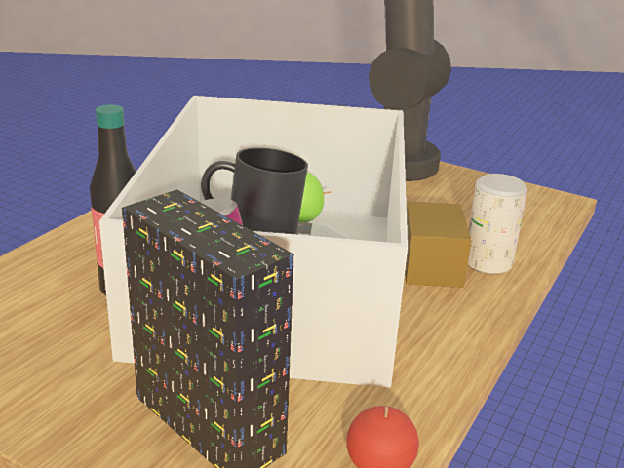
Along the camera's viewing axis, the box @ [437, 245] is 0.96 m out.
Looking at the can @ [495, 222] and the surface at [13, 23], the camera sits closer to the can @ [495, 222].
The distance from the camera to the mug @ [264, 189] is 0.86 m.
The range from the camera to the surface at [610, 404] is 1.86 m.
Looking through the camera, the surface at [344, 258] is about 0.74 m away.
